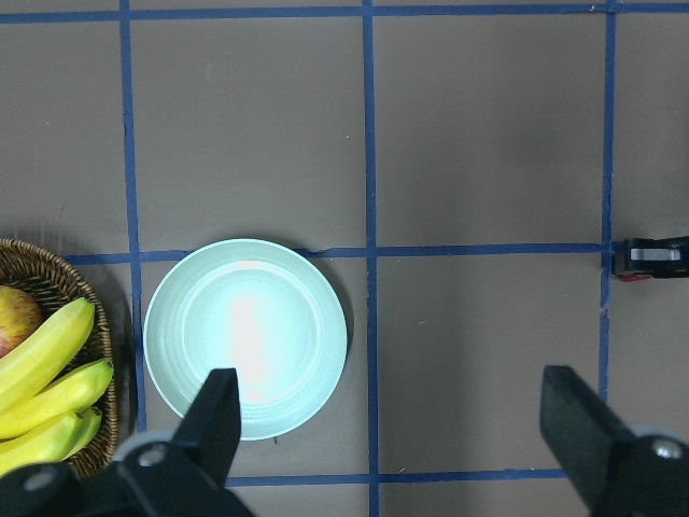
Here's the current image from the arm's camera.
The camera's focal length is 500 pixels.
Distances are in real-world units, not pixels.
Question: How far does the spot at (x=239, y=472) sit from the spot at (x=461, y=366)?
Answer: 25.5 cm.

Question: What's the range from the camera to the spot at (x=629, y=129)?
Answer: 50.3 cm.

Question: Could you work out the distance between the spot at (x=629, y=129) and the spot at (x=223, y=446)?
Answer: 51.7 cm.

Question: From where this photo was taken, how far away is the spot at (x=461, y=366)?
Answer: 51.9 cm.

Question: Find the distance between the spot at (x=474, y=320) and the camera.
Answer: 51.6 cm.

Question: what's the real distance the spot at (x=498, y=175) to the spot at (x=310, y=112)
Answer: 19.8 cm.

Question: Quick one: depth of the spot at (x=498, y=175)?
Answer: 50.5 cm.

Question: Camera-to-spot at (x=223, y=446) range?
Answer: 13.0 cm.

